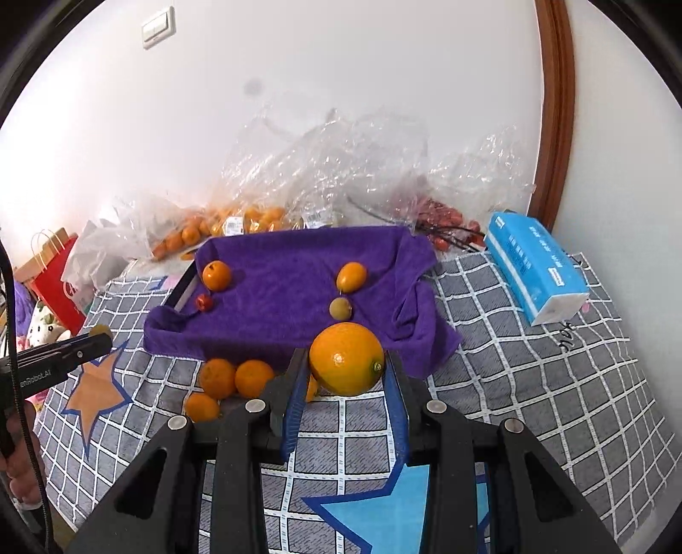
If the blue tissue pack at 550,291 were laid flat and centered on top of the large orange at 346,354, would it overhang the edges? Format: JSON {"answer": "yes"}
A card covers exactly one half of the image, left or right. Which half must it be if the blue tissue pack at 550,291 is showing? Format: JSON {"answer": "left"}
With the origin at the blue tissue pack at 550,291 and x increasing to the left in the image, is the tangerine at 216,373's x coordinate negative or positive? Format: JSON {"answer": "positive"}
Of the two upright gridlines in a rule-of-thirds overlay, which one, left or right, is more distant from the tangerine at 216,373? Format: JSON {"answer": "right"}
